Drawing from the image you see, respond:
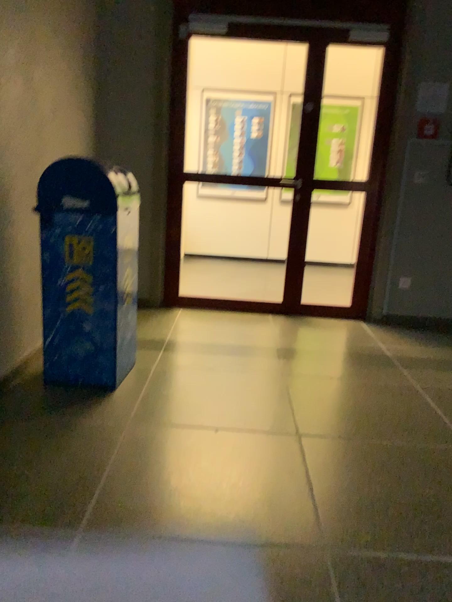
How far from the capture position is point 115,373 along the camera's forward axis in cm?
254

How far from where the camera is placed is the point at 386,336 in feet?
12.3

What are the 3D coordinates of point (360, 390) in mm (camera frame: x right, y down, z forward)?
(727, 517, 2686)

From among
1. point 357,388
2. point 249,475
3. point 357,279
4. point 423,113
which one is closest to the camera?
point 249,475

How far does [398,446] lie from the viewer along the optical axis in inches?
82.8

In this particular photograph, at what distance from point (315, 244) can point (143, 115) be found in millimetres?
2041

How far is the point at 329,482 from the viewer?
71.4 inches

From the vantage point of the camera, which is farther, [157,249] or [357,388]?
[157,249]

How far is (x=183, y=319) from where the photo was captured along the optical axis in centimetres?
383

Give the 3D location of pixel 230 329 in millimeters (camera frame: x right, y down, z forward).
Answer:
(41, 257, 3670)

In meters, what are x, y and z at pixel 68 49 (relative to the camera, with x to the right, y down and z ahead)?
(-0.93, -1.46, 2.97)

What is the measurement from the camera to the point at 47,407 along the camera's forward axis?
2275 millimetres

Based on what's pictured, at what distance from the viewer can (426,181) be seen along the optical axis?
3773 millimetres

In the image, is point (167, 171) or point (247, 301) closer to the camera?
point (167, 171)

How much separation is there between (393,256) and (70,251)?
2.62m

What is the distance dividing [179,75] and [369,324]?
242 cm

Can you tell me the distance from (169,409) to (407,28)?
327 cm

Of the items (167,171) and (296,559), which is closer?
(296,559)

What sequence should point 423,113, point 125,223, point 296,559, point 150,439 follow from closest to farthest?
point 296,559
point 150,439
point 125,223
point 423,113

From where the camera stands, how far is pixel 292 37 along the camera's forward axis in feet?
11.9

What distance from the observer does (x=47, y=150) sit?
2770mm

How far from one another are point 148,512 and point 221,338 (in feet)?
6.26

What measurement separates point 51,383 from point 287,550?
1.48 m
